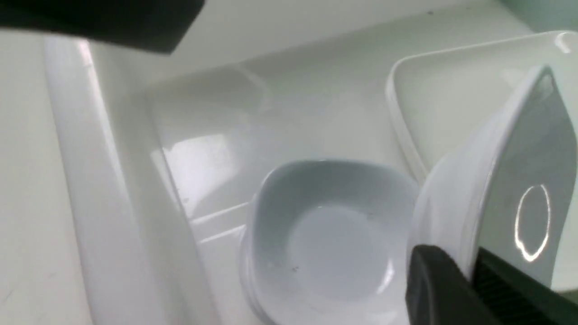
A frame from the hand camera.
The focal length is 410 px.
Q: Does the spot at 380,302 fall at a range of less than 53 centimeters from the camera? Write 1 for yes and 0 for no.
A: 1
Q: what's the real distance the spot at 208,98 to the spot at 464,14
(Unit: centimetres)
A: 31.7
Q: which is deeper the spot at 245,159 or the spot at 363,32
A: spot at 363,32
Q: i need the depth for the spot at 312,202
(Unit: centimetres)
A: 29.9
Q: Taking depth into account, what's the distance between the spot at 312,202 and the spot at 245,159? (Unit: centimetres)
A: 9.6
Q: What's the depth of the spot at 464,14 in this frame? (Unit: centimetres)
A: 48.4
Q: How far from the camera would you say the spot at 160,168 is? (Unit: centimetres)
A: 35.6
